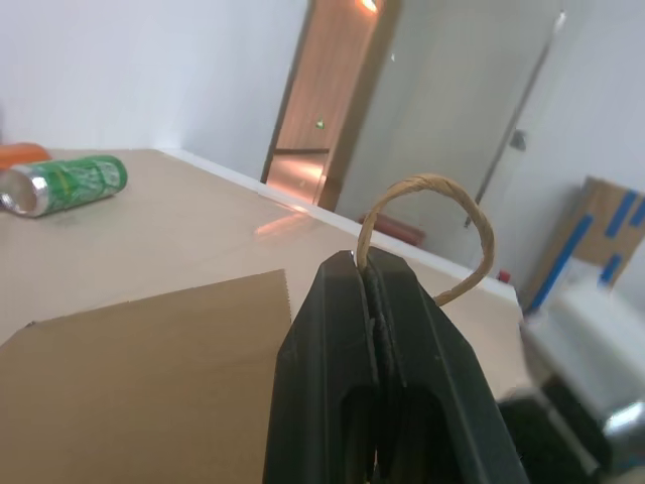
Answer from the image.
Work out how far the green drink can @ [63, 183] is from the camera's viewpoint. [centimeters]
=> About 43.7 centimeters.
